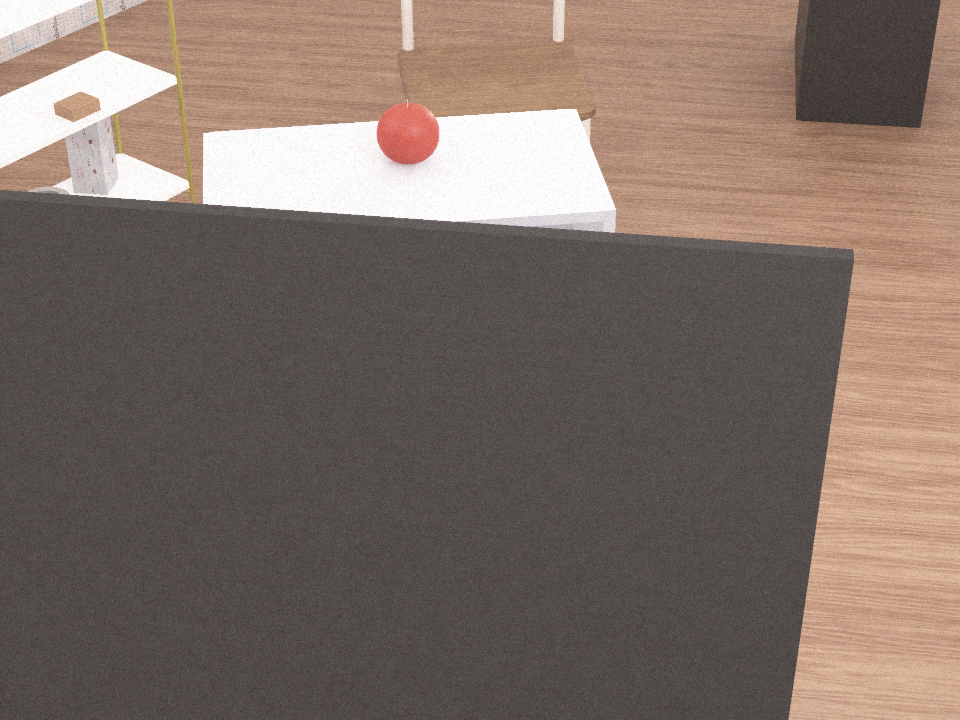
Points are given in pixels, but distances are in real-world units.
d(the spot at pixel column 487, row 212, the spot at pixel column 282, row 164)	30 centimetres
depth reading for the spot at pixel column 487, row 212	211 centimetres
depth reading for the spot at pixel column 282, row 164	221 centimetres
the spot at pixel column 808, row 654 farther than the spot at pixel column 601, row 188 by	95 centimetres
farther of the spot at pixel column 741, row 287 and the spot at pixel column 650, row 663	the spot at pixel column 650, row 663
depth reading for the spot at pixel column 518, row 222	210 centimetres
real distance the spot at pixel column 601, row 188 to the spot at pixel column 808, row 654	130 centimetres
